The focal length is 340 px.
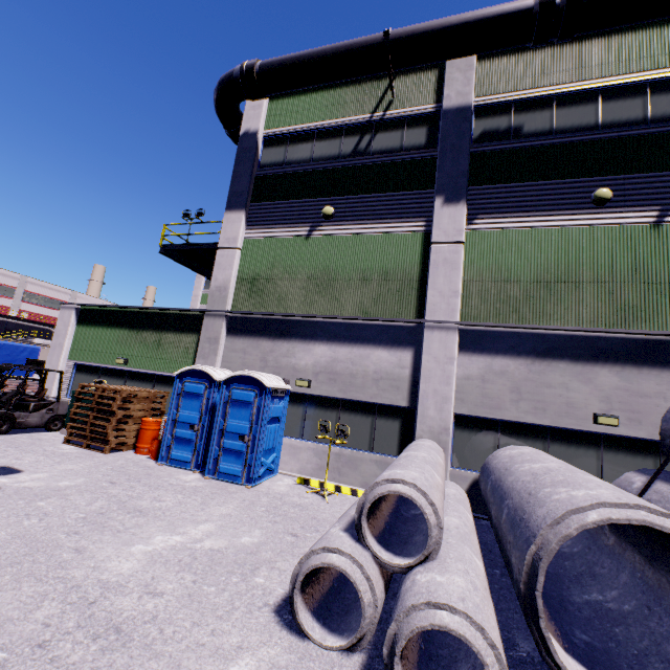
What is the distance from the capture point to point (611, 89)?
993 cm

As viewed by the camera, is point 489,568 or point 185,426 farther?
point 185,426

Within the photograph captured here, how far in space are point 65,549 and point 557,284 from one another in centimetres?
1185

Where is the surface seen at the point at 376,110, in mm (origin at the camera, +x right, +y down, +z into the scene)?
(1509, -8196, 12227)

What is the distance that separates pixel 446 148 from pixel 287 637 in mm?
12499

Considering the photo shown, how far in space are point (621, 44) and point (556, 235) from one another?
6258 millimetres

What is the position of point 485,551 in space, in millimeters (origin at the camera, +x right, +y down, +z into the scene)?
(2976, 4283, 6637)

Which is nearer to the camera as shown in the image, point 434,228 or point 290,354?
point 434,228

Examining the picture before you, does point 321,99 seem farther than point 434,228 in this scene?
Yes

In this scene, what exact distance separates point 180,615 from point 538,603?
154 inches

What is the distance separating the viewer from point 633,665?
3816mm

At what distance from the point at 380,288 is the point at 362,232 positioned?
2126mm

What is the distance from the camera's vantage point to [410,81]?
12.0 metres

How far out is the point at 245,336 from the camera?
39.6 feet

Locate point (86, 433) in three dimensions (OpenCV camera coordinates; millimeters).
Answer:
(-7822, 3112, 10539)

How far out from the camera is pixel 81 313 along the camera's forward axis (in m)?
15.0

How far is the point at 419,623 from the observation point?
2990mm

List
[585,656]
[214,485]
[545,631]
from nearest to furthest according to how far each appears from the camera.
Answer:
1. [545,631]
2. [585,656]
3. [214,485]

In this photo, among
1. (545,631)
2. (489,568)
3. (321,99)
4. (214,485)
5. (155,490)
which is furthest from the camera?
(321,99)

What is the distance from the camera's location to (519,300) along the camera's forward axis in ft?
31.0

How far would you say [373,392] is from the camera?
1023 cm

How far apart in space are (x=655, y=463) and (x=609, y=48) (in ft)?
38.9

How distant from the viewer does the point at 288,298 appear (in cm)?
1181
